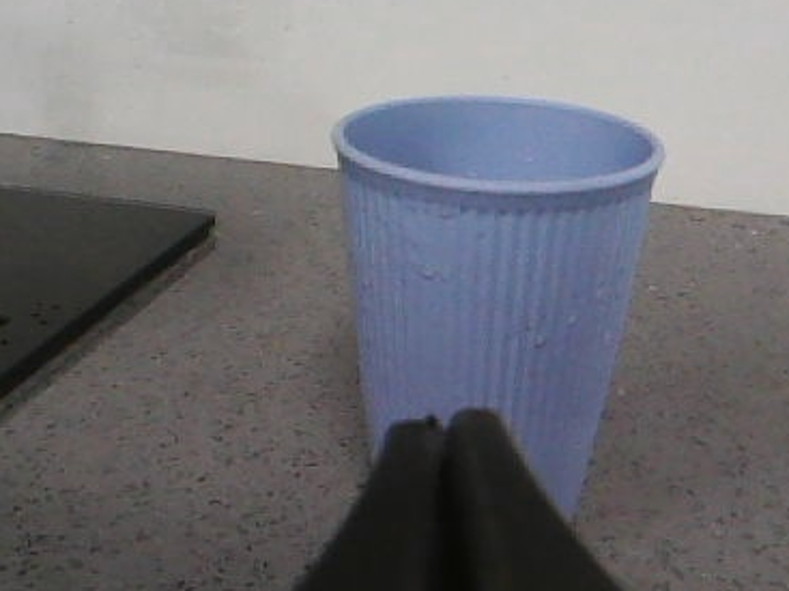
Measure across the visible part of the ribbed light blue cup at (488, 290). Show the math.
Actual size ≈ 6.9 cm
Edges: (350, 259), (623, 322)
Size in pixels = √((623 − 350)² + (322 − 259)²) = 280 px
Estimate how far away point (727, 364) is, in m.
0.388
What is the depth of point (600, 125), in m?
0.288
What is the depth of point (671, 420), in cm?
34.7
